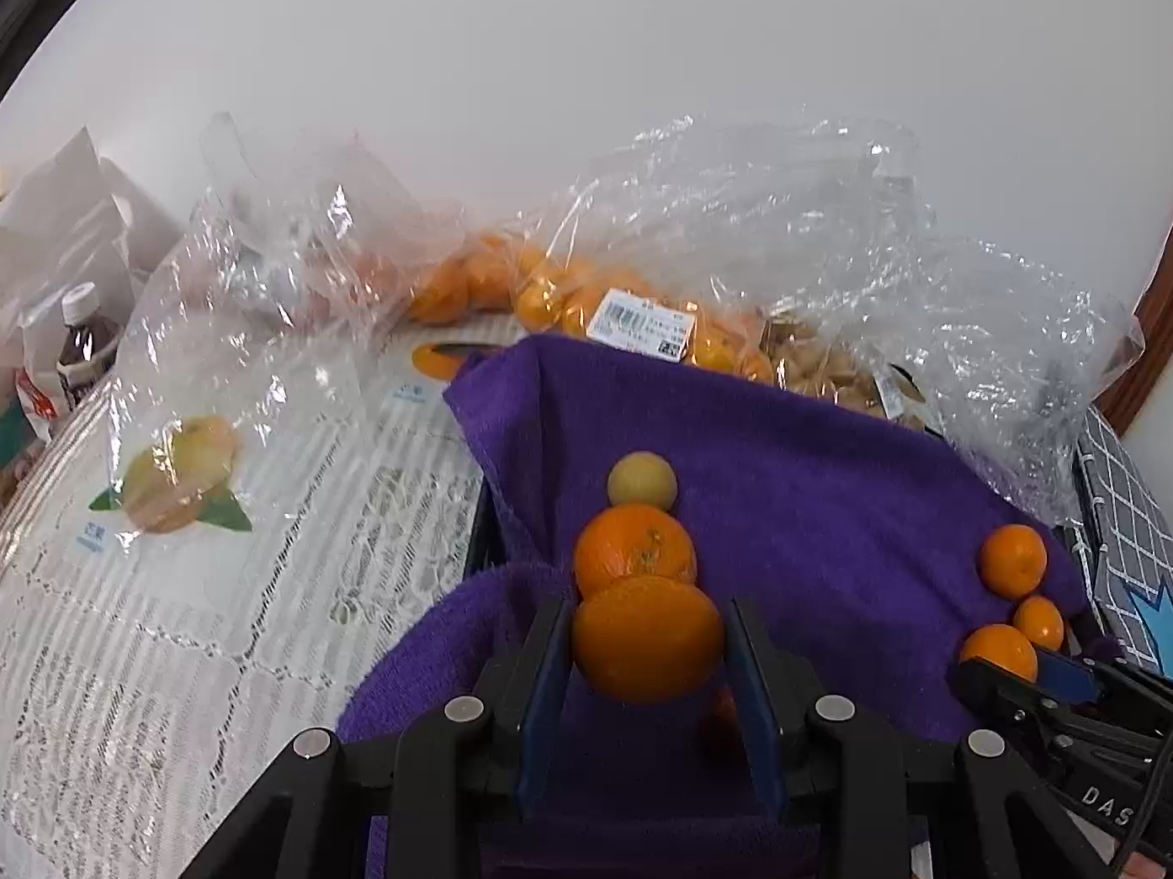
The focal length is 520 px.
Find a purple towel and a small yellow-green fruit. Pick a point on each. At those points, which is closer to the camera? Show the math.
Purple towel: at (789, 484), depth ≈ 26.4 cm
Small yellow-green fruit: at (644, 479), depth ≈ 19.9 cm
Compare the depths: 19.9 < 26.4
Closer to the camera: small yellow-green fruit
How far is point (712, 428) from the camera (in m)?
0.26
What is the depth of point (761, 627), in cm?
10.3
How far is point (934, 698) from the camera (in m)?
0.18
